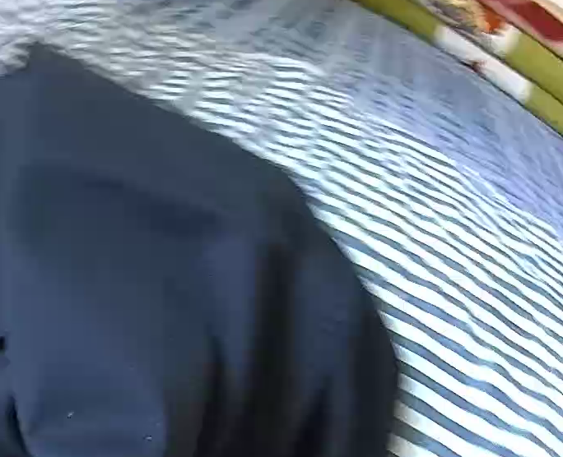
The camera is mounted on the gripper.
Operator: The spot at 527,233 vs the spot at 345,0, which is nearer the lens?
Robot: spot at 527,233
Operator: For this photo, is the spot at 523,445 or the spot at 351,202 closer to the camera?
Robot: spot at 523,445
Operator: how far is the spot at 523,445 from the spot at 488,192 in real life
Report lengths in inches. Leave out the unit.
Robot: 11.3
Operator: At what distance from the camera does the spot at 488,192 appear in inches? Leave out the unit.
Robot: 20.1
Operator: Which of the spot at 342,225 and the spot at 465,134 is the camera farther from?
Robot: spot at 465,134
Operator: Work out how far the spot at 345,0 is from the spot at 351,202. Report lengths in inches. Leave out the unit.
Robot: 28.6
